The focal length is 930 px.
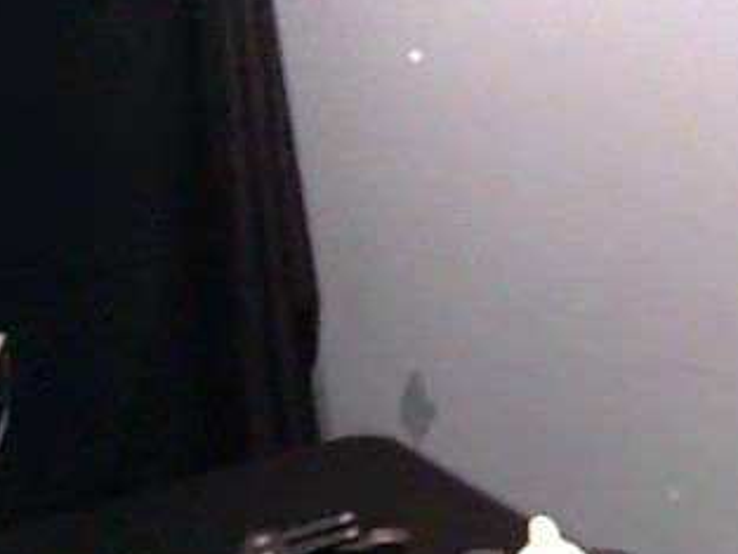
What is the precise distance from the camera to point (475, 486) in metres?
0.803

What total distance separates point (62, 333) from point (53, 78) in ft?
0.815

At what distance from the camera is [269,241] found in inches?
40.09

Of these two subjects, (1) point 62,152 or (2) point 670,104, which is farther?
(1) point 62,152

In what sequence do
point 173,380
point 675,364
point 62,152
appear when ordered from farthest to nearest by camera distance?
point 173,380 → point 62,152 → point 675,364

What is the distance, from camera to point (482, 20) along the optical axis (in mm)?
683

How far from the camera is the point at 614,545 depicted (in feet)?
2.135

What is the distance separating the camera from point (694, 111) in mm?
516

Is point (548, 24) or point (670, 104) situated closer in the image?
point (670, 104)

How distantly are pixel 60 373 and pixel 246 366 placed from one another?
0.597ft

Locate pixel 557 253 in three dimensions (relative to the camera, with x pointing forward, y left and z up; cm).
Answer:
(65.2, -13.5, 1.7)

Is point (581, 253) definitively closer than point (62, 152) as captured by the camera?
Yes

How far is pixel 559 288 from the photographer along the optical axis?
0.657m

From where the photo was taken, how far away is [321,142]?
96.5cm

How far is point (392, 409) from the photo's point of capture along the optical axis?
93.2 cm

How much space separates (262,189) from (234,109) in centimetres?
8.7

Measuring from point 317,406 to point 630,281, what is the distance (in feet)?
1.888

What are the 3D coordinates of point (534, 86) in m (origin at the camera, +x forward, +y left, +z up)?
(0.642, -0.116, 0.134)

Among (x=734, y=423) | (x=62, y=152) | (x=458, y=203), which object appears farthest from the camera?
(x=62, y=152)

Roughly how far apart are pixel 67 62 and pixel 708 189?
664mm

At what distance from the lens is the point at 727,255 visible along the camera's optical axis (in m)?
0.512

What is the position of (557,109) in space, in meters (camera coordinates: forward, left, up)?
(0.625, -0.129, 0.115)

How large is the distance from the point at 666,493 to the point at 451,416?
0.265 meters
